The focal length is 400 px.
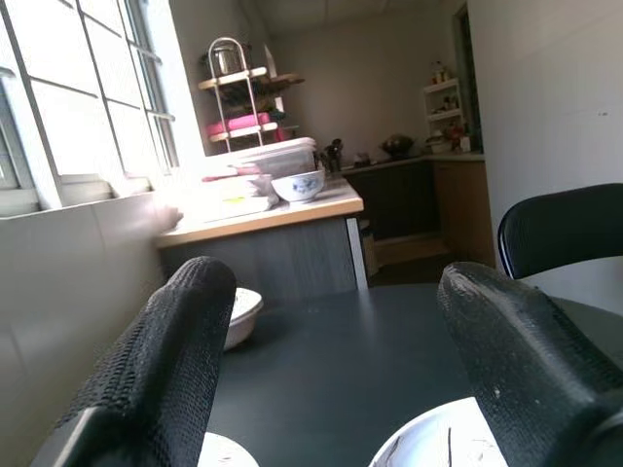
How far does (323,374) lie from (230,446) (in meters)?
0.170

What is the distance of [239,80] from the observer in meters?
1.231

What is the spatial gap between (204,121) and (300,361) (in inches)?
36.74

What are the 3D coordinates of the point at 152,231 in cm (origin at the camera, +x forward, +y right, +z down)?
(82.0, -33.1, -0.6)

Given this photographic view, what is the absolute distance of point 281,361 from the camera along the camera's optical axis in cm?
53.0

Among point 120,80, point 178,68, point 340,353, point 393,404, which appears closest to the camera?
point 393,404

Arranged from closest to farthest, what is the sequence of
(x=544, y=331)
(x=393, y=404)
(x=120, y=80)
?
1. (x=544, y=331)
2. (x=393, y=404)
3. (x=120, y=80)

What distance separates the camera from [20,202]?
23.85 inches

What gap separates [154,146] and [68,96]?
23.3 cm

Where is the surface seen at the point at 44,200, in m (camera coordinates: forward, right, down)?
(0.641, -0.435, -0.054)

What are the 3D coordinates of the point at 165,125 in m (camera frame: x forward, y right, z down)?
(1.131, -0.419, -0.309)

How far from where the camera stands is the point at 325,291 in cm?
80.9

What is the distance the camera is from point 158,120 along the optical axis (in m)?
1.091

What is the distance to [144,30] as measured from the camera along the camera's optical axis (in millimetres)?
1127

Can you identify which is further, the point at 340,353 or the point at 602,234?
the point at 602,234

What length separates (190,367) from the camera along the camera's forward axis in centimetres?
7.1

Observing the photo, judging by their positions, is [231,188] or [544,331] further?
[231,188]

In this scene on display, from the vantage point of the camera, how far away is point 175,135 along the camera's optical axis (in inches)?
46.04

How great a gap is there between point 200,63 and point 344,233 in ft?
2.823

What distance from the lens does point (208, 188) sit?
2.877 feet

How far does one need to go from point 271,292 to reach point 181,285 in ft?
2.448

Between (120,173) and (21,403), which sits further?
(120,173)

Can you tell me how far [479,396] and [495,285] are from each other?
24 millimetres
